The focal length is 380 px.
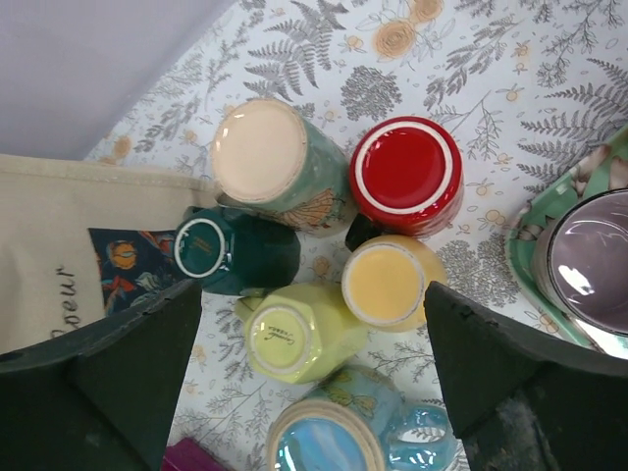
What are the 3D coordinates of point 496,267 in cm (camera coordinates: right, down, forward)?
(15.6, 2.4, 32.9)

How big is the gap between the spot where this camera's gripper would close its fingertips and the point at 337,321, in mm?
143

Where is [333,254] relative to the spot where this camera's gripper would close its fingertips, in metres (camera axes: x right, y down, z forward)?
(0.019, -0.004, 0.230)

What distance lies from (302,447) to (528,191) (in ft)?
0.893

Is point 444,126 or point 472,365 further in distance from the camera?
point 444,126

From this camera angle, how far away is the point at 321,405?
25.6cm

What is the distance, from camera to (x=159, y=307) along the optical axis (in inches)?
4.34

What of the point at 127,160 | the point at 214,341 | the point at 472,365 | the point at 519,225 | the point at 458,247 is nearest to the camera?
the point at 472,365

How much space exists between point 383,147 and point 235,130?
0.356 feet

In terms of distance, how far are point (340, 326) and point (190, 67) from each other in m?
0.369

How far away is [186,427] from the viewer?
41.7 cm

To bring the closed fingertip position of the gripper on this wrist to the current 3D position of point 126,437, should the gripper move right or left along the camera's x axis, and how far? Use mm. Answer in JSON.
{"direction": "left", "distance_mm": 43}

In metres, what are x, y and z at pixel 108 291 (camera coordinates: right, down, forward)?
(-0.155, 0.039, 0.284)

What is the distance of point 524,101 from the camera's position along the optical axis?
33.3 centimetres

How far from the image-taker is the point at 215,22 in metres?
0.457

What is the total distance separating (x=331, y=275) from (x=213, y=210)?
13.4cm

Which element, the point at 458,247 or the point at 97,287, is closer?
the point at 97,287

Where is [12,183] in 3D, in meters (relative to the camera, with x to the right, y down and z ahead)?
(-0.198, -0.037, 0.247)

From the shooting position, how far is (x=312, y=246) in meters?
0.387

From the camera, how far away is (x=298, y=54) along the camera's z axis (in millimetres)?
414

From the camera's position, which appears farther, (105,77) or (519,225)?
(105,77)

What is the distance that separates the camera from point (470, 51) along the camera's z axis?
353 mm

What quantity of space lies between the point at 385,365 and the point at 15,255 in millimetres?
296

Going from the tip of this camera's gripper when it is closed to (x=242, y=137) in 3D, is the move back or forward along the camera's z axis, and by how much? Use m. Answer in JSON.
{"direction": "forward", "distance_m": 0.115}

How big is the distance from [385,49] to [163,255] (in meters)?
0.295

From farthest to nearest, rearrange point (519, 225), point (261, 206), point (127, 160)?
point (127, 160) → point (519, 225) → point (261, 206)

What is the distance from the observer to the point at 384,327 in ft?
0.849
